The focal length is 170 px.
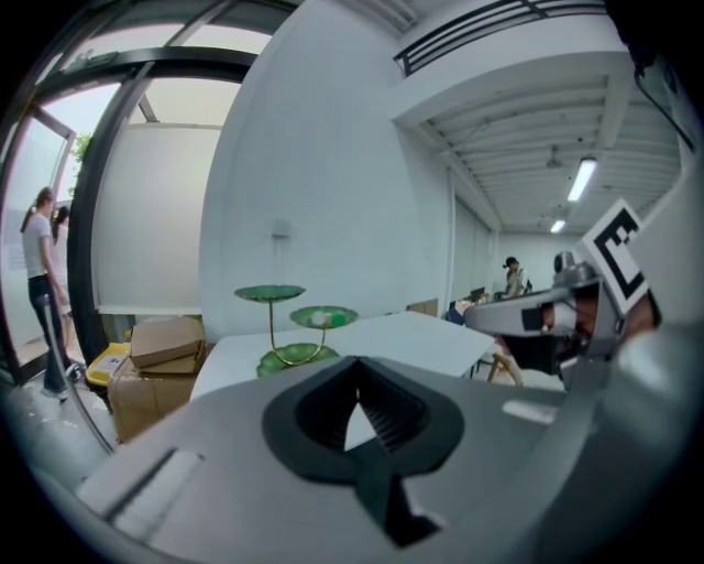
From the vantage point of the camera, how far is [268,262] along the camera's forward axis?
74.3cm

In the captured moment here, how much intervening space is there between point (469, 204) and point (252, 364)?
391.7cm

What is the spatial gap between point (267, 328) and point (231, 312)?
0.636 ft

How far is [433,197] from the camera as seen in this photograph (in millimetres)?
1598

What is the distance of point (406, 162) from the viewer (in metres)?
1.27

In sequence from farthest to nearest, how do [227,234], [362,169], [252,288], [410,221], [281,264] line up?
[410,221], [362,169], [281,264], [227,234], [252,288]

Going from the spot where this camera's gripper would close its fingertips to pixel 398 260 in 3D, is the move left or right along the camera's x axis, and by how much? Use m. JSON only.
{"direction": "right", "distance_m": 0.354}

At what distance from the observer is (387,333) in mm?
778

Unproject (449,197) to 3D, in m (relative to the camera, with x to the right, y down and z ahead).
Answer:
(1.232, -0.998, 1.853)

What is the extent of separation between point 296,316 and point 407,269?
112.4 centimetres

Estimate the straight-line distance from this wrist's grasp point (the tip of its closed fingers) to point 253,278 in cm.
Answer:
76.3

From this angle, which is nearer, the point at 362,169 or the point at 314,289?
the point at 314,289

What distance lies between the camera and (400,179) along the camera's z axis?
124.4 centimetres

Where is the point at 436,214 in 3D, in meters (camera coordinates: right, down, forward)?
(0.898, -0.664, 1.640)

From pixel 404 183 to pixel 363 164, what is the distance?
0.45m

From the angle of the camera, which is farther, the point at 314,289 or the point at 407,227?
the point at 407,227

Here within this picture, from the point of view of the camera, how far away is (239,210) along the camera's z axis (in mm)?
636

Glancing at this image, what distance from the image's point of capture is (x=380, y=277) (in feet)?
3.89

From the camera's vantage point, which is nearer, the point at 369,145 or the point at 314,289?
the point at 314,289

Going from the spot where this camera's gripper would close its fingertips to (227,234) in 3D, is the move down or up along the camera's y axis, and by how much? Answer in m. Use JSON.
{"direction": "up", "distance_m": 0.234}

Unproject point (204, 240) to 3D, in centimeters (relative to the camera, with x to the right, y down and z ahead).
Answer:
(-62.2, -14.3, 54.5)

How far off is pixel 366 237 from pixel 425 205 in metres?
0.85

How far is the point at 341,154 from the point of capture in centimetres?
90.2

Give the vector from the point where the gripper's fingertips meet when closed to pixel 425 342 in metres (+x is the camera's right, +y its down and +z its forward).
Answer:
(0.309, 0.243, 0.563)

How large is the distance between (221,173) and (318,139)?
569mm

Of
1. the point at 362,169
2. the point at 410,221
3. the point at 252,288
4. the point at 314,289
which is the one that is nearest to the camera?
the point at 252,288

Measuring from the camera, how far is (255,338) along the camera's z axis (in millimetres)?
627
